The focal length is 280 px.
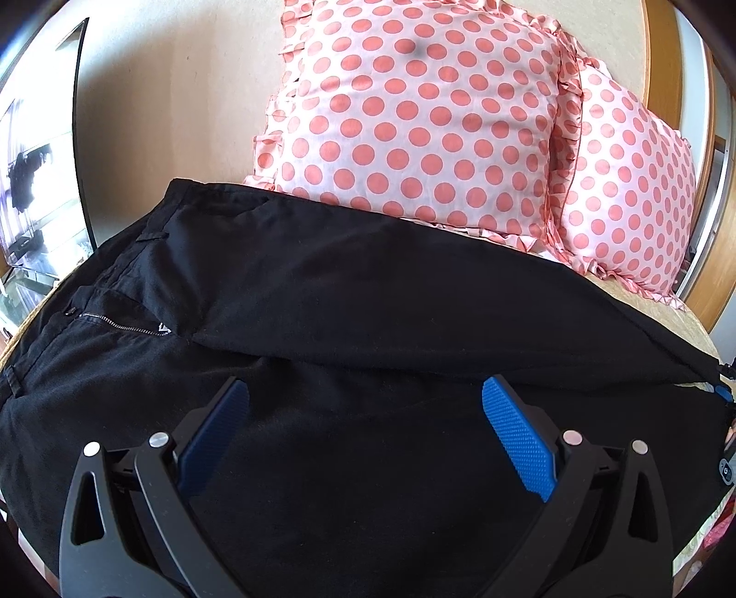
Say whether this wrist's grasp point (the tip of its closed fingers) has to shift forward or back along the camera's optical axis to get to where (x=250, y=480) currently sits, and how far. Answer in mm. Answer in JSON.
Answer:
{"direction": "back", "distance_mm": 30}

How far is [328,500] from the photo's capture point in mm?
101

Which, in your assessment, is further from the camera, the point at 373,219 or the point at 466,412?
the point at 373,219

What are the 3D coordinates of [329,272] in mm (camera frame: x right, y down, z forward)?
(-29, -22, 220)

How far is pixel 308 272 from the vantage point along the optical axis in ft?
0.710

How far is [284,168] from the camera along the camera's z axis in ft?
1.202

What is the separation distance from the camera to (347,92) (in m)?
0.305

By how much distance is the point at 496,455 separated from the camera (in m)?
0.124

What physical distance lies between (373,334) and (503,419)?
9.9cm

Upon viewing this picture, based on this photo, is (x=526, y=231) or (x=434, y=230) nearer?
(x=434, y=230)

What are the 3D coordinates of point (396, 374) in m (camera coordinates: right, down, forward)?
(0.017, 0.043, 0.159)

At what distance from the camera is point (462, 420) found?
14.0 cm

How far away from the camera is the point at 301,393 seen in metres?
0.141

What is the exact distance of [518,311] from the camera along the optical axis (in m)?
0.202

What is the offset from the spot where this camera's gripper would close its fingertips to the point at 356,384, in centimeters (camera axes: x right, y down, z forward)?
(-0.6, 1.1, 1.9)

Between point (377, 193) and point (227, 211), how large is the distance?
19.8 centimetres

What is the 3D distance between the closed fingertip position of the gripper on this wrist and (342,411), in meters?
0.027

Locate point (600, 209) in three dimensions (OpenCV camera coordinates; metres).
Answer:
(0.389, -0.151, 0.333)

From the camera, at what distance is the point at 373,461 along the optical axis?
119mm

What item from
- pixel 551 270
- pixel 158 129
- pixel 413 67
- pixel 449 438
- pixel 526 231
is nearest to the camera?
pixel 449 438

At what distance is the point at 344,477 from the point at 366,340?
8.1 cm

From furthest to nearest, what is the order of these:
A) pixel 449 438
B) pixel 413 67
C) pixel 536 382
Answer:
pixel 413 67 > pixel 536 382 > pixel 449 438

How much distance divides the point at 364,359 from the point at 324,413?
39 millimetres

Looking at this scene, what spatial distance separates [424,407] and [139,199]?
79.7cm

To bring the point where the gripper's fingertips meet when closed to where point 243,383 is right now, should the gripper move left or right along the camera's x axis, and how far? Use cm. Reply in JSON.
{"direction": "left", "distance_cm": 4.8}

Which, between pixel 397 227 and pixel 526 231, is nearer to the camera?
pixel 397 227

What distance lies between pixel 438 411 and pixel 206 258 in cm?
22.3
